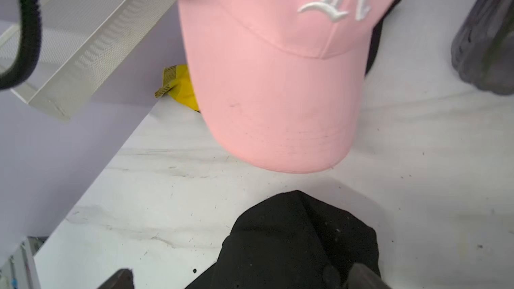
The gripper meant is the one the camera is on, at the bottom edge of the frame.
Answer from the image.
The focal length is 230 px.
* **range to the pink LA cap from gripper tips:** 4.3 inches.
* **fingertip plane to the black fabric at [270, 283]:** 2.1 inches.
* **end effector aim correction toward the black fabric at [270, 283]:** Right 0.9 inches and down 3.1 inches.
